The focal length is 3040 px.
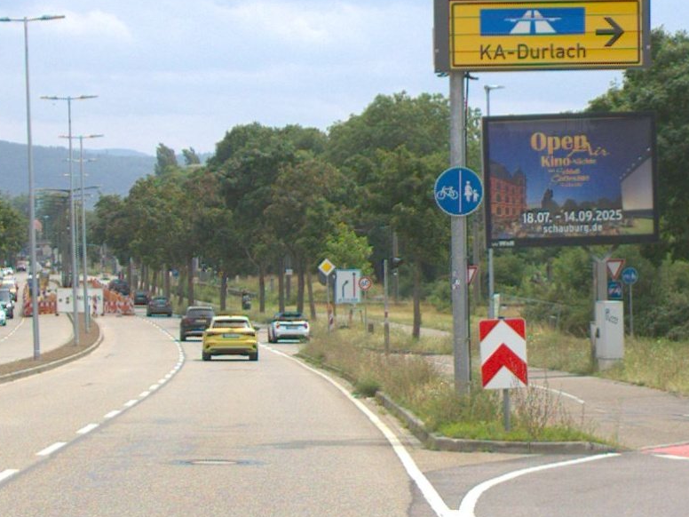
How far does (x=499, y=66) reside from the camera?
3687 cm

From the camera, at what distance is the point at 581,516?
22669 millimetres

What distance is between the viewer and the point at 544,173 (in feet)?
214

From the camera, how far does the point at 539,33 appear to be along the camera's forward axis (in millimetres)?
36866

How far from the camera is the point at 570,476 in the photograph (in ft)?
91.1

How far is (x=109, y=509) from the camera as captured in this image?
2284 centimetres

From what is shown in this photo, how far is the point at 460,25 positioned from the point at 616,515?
48.0 feet

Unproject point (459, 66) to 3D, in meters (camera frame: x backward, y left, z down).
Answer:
(-36.78, -1.38, -2.30)

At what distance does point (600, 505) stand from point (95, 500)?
3.97 meters

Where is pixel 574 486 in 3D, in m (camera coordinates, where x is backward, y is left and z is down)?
(-26.24, -1.98, 1.95)

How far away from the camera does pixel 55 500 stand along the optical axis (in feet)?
78.9

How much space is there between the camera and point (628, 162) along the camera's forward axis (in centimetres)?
6543

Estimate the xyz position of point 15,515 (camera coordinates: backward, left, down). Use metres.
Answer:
(-21.83, 2.37, 1.84)

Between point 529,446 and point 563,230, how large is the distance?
33049mm

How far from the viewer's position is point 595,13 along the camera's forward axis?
36.9m
